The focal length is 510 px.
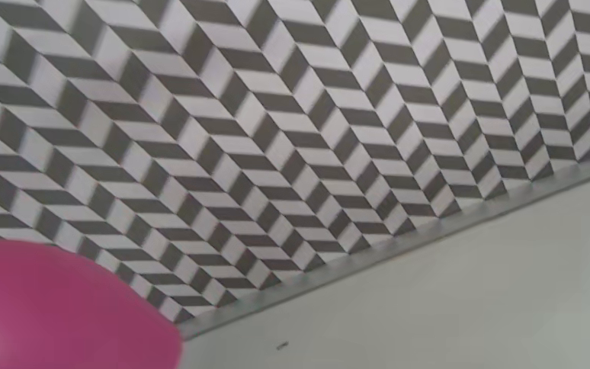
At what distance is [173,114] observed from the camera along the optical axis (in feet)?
1.472

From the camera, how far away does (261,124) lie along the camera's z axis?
1.481 ft

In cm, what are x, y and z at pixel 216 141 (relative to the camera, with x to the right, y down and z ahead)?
(-6.0, -3.5, 46.7)

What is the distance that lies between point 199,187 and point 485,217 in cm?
26.6

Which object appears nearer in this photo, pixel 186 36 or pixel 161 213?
pixel 186 36

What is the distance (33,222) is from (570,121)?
19.12 inches

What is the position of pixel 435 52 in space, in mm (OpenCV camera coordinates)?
(109, -96, 382)

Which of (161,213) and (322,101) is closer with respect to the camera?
(322,101)

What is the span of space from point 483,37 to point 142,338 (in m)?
0.288

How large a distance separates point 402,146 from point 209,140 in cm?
16.3

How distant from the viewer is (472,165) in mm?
468

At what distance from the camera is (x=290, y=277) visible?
0.579 metres

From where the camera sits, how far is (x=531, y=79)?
0.394m

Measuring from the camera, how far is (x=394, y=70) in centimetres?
39.9

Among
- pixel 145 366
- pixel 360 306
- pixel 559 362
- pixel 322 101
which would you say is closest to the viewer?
pixel 145 366

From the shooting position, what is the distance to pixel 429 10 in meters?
0.357

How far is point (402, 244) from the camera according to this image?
0.514 m

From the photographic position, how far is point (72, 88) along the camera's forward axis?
0.433 metres

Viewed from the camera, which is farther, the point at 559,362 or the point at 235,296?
the point at 235,296

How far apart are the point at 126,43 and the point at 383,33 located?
0.179 meters

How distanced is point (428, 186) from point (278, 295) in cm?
18.9

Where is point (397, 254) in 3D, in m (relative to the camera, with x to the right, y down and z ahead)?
(0.104, 0.065, 0.512)

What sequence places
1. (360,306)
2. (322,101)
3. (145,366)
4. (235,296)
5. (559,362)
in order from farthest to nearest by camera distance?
(235,296) > (360,306) > (322,101) > (559,362) > (145,366)
